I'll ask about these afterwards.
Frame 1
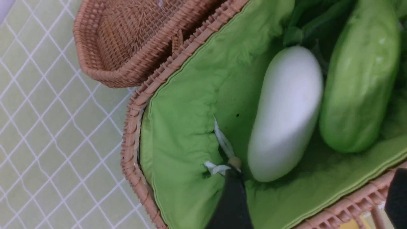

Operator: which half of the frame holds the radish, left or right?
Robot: right
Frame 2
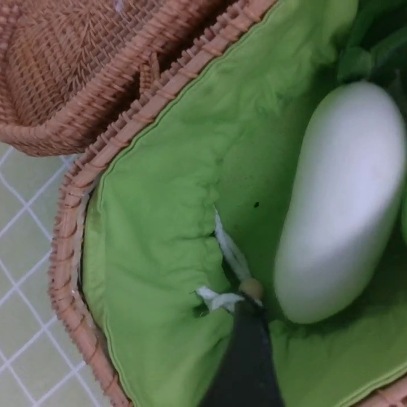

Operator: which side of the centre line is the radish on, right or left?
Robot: right
